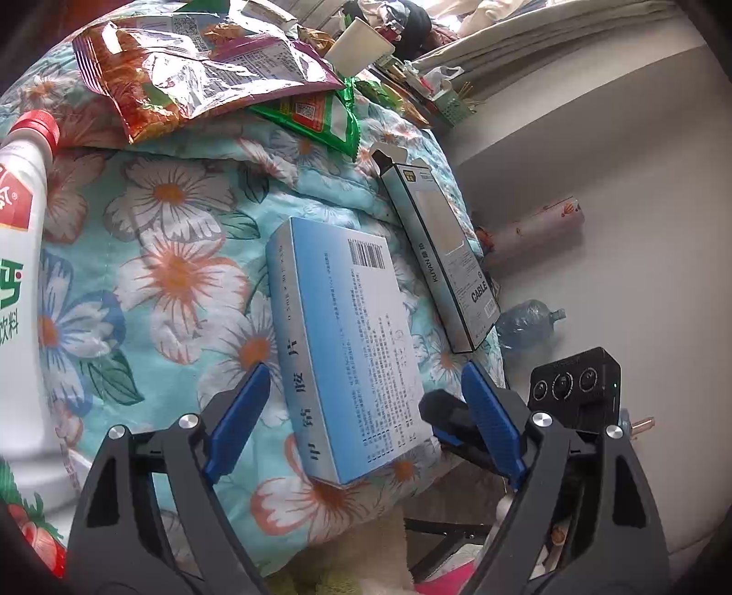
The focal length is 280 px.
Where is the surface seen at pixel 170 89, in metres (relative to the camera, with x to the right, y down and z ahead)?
(-0.112, -0.114, 0.096)

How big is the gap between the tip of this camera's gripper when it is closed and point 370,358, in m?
0.006

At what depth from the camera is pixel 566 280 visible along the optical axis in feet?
4.535

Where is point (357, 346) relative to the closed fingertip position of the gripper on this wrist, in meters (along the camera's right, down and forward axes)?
(-0.005, -0.009, 0.002)

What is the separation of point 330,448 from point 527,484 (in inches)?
3.09

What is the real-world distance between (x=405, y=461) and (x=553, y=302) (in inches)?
66.28

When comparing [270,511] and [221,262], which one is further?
[221,262]

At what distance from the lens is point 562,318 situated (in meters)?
1.297

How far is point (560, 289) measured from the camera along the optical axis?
1.409 meters

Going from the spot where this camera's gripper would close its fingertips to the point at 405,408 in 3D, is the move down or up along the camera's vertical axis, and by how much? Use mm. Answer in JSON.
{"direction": "down", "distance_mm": 26}

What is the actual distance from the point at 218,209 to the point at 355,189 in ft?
0.396

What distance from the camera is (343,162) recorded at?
22.5 centimetres

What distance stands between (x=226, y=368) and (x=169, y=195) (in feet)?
0.314

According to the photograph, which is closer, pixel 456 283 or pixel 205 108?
pixel 205 108

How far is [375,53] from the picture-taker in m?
0.268

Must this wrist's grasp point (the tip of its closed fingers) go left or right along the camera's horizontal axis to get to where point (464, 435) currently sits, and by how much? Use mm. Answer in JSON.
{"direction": "right", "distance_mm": 48}

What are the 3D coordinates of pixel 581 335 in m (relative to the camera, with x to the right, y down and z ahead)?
(1.259, 0.253, 1.296)

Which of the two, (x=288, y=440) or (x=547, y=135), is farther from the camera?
(x=547, y=135)

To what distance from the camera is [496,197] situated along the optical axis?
5.182ft

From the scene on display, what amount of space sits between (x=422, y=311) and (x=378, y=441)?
5.56 inches

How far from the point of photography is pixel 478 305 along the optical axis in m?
0.266

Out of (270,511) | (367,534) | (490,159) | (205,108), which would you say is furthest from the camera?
(490,159)

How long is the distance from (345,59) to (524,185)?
161.1cm

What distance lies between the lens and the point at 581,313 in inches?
51.38

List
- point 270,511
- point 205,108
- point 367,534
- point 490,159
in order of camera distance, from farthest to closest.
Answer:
point 490,159
point 367,534
point 205,108
point 270,511

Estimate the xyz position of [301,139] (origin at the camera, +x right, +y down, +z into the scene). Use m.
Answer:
(-0.051, -0.117, 0.188)

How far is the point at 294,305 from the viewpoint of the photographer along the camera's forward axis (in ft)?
0.411
